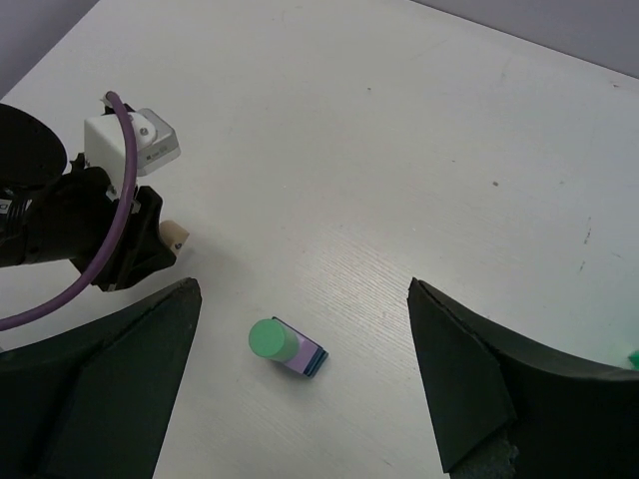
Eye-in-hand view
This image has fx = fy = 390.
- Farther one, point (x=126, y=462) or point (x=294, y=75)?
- Between point (x=126, y=462) and point (x=294, y=75), the one lying at greater depth is point (x=294, y=75).
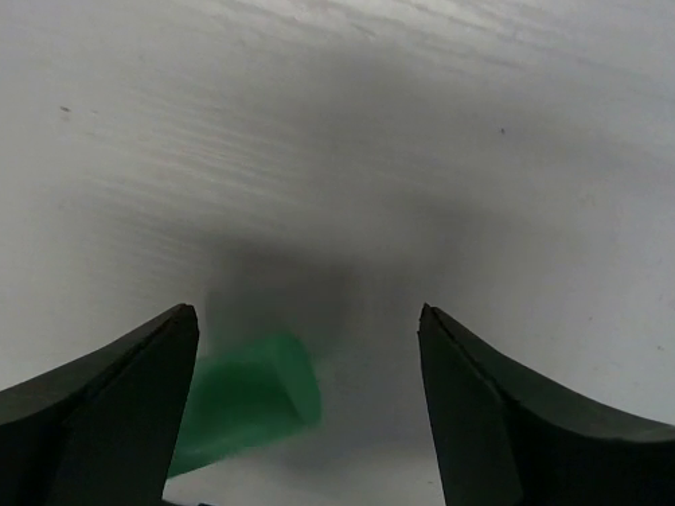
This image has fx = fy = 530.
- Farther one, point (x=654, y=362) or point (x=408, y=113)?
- Between point (x=654, y=362) and point (x=408, y=113), the one lying at greater depth is point (x=654, y=362).
